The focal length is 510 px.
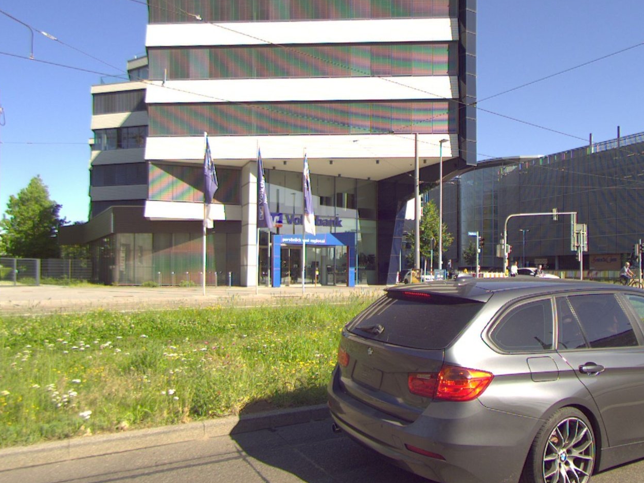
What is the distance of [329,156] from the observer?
3410 centimetres

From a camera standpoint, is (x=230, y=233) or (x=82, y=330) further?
(x=230, y=233)

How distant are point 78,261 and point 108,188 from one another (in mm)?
7945

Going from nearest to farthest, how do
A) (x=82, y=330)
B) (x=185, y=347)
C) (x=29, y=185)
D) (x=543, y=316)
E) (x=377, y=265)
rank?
(x=543, y=316), (x=185, y=347), (x=82, y=330), (x=377, y=265), (x=29, y=185)

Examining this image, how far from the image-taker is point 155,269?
1490 inches

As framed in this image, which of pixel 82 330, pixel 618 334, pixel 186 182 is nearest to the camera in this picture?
pixel 618 334

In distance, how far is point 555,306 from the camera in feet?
12.5

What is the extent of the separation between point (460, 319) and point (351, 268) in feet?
114

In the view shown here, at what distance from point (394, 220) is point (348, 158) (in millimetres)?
7145

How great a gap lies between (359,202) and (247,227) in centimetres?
1058

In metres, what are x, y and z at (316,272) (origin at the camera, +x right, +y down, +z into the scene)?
(-0.38, 2.65, 44.26)

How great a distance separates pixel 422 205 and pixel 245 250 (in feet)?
56.3

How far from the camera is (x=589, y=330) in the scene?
363cm

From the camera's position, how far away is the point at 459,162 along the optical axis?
32436mm

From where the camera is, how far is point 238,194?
3718 cm

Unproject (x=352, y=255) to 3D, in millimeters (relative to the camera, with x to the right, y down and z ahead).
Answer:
(2292, 1046, 37791)

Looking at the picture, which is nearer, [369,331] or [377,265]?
[369,331]

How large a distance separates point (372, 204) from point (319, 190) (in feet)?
15.8

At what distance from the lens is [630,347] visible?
3586mm

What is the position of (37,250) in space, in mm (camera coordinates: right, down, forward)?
(-41128, 1302, 78119)

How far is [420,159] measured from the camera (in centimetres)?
3438

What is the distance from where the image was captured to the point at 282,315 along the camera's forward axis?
11462mm

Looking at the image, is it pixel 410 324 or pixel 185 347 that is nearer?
pixel 410 324
